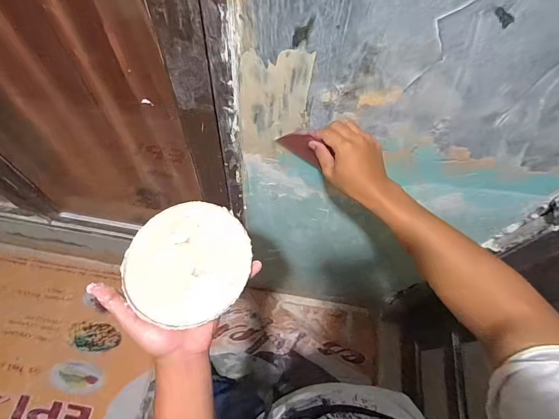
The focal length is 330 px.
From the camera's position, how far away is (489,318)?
40.1cm

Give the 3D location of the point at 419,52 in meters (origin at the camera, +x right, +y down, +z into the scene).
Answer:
(0.170, -0.193, 0.408)

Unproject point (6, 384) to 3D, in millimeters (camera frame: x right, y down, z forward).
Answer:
(-1055, 674, 1204)

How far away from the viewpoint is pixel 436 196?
0.661m

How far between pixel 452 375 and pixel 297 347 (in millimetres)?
585

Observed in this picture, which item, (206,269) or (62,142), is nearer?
(206,269)

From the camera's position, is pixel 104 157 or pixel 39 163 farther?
pixel 104 157

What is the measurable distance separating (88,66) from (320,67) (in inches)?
24.59

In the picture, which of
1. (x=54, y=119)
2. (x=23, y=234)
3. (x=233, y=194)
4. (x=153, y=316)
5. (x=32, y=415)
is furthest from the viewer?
(x=23, y=234)

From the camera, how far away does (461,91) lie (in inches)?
17.56

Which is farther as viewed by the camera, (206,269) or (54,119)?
(54,119)

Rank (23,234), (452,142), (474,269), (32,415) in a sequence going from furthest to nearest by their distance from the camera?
(23,234) > (32,415) > (452,142) > (474,269)

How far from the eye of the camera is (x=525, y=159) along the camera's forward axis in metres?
0.534

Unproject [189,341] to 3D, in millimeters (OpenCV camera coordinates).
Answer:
(-101, 146, 358)

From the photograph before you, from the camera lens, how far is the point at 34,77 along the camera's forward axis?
89.3cm

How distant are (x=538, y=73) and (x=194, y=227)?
456mm

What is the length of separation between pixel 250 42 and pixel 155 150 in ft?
2.660

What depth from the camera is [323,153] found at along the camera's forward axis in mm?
499

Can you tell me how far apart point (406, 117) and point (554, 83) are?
0.551ft

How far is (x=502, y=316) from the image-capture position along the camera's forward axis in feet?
1.286

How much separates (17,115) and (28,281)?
0.846 metres

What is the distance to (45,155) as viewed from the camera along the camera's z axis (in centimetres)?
102.3

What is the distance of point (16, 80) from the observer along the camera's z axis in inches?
34.24
